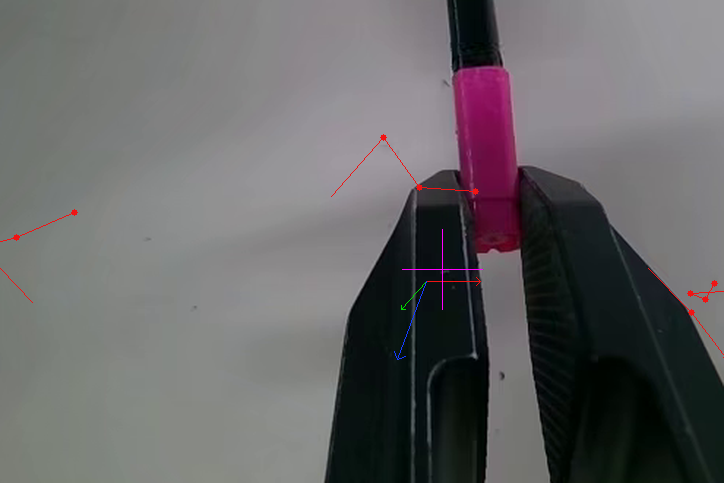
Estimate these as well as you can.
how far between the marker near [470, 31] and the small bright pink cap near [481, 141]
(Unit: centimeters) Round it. about 2 cm
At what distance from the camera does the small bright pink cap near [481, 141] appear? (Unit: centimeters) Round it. about 10 cm
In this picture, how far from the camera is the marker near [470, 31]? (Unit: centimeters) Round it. about 11 cm
